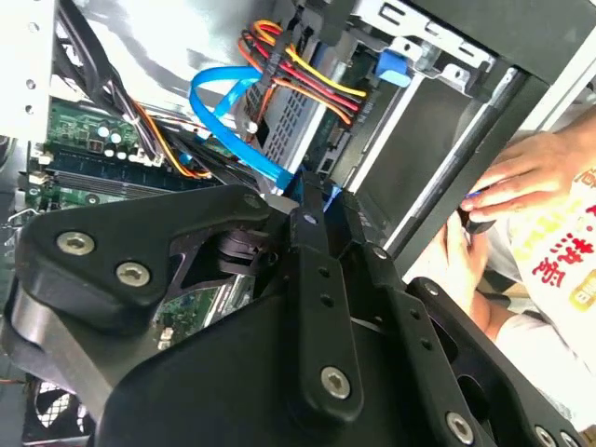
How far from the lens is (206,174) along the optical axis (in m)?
0.304

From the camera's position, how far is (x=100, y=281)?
6.4 cm

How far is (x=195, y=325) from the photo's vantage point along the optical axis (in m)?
0.386

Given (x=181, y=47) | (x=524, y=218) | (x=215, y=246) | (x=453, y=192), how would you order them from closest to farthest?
(x=215, y=246)
(x=453, y=192)
(x=181, y=47)
(x=524, y=218)

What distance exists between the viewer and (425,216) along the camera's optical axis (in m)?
0.228

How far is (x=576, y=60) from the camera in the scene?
411mm

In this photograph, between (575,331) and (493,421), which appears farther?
(575,331)

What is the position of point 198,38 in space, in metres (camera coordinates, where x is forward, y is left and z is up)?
(0.286, 0.076, 0.143)

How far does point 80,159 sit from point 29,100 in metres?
0.165

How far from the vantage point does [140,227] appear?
8.0 centimetres

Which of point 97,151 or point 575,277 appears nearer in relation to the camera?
point 97,151

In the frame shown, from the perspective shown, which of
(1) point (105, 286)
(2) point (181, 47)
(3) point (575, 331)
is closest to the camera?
(1) point (105, 286)

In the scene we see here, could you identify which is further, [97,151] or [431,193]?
[97,151]

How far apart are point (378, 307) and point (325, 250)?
0.82 inches

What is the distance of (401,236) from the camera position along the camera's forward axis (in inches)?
9.41

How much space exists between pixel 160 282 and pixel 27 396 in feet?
1.152

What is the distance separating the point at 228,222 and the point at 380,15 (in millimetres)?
110

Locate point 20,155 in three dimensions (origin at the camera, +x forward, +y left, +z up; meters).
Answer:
(0.289, 0.219, 0.052)

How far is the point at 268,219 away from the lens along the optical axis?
0.116 metres

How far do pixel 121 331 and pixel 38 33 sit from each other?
117mm

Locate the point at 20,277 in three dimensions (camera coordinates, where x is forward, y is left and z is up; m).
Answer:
(0.065, 0.049, -0.010)

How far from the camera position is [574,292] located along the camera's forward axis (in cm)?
59.9

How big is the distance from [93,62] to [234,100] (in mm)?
100
